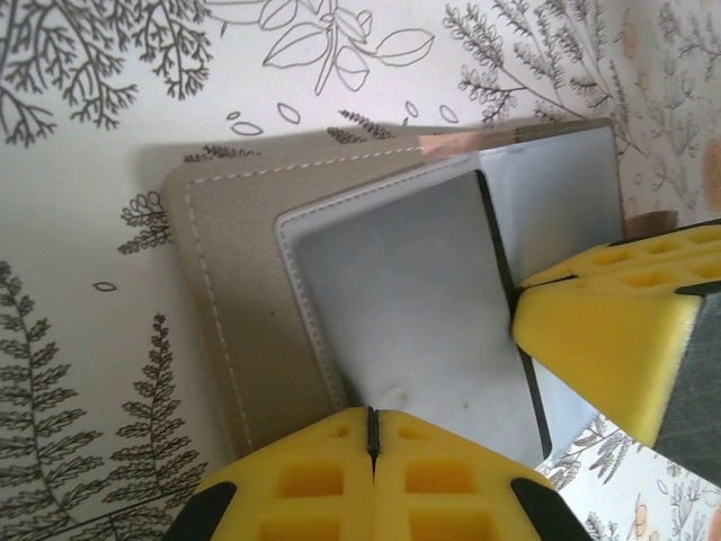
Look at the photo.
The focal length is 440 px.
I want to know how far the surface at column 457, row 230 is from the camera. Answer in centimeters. approximately 11.5 centimeters
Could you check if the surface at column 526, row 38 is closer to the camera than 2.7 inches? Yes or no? no
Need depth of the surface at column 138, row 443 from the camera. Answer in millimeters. approximately 77 millimeters
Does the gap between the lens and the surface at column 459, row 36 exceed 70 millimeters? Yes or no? yes
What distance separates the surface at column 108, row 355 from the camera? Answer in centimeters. approximately 7.4 centimeters
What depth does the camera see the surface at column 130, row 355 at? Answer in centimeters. approximately 7.6 centimeters
